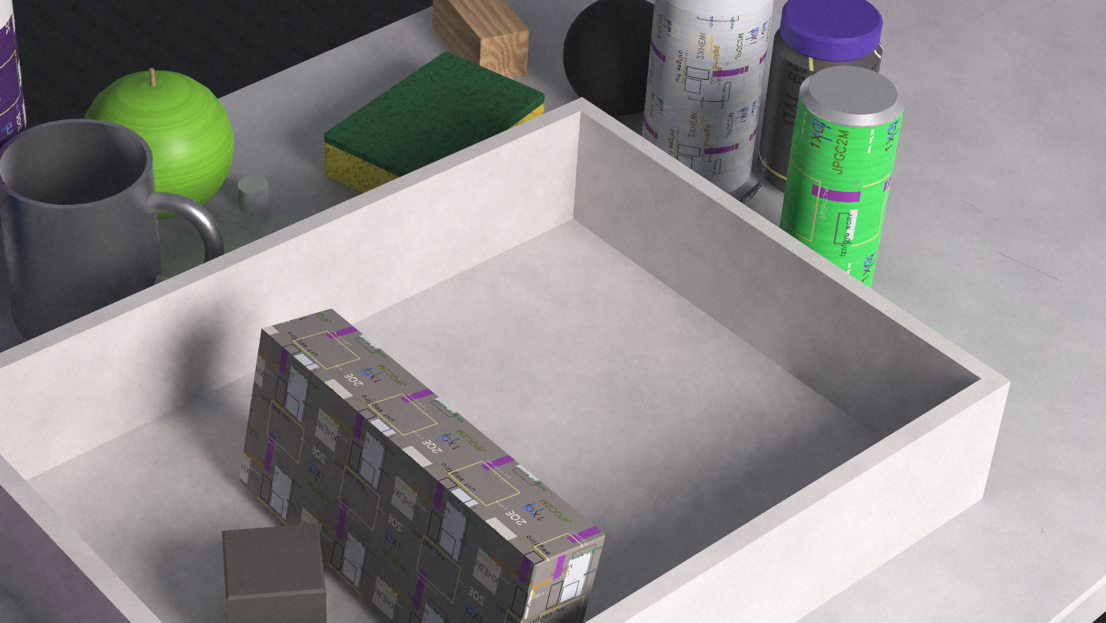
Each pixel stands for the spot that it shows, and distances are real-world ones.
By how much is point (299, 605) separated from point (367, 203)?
9.65 inches

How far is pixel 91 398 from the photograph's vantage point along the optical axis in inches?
40.47

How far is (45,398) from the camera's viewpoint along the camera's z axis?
3.306 ft

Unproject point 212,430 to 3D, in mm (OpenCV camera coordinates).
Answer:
(-166, 58, 1061)

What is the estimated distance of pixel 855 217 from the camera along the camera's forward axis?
1.11 m

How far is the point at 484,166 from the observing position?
113.8 centimetres

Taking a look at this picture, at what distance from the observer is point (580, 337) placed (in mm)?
1131

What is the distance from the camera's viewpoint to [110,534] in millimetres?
1002

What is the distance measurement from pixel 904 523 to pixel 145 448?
364mm

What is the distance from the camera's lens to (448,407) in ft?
3.13

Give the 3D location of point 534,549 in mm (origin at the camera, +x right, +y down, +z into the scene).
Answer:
(-8, 97, 880)

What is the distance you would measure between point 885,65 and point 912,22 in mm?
59

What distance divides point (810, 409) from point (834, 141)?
0.14 metres

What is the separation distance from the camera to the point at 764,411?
3.587 feet

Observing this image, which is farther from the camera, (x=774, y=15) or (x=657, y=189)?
(x=774, y=15)

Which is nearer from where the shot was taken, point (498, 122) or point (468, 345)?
point (468, 345)

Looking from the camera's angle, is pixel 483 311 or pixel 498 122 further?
pixel 498 122
